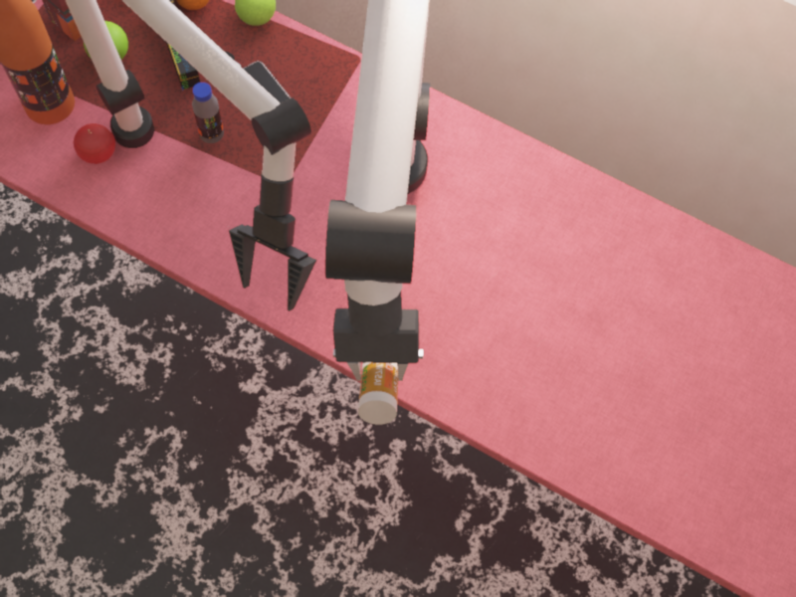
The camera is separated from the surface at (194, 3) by 188 cm.
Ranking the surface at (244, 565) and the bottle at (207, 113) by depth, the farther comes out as the surface at (244, 565).
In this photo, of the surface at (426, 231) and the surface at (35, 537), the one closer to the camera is the surface at (426, 231).
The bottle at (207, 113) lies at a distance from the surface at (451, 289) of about 51 cm.
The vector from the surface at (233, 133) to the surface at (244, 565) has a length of 98 cm.
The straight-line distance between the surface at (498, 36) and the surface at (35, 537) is 148 cm.
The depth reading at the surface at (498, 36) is 213 cm.
